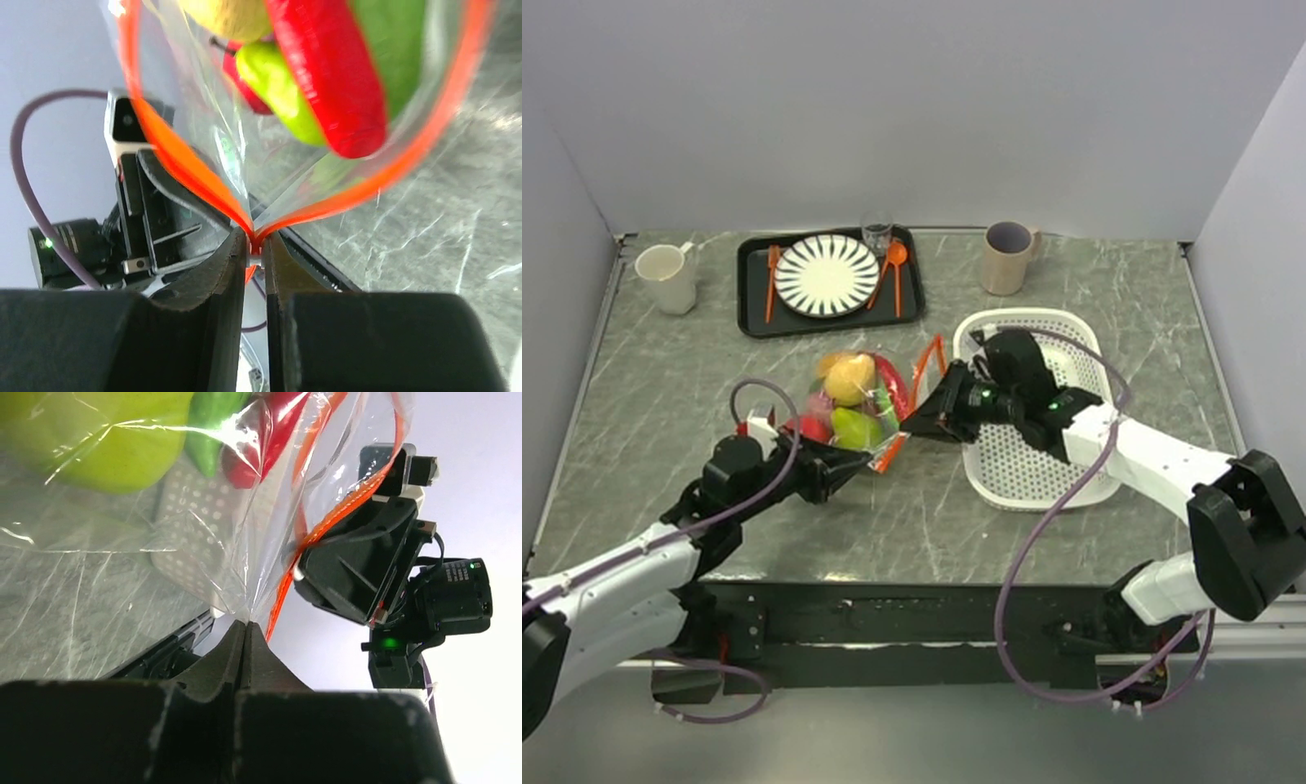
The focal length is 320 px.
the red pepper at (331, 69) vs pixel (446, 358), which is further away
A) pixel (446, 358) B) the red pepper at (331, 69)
B) the red pepper at (331, 69)
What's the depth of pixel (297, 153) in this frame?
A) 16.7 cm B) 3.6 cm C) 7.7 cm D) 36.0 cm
D) 36.0 cm
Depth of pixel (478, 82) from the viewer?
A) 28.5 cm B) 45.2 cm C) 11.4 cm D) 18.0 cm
D) 18.0 cm
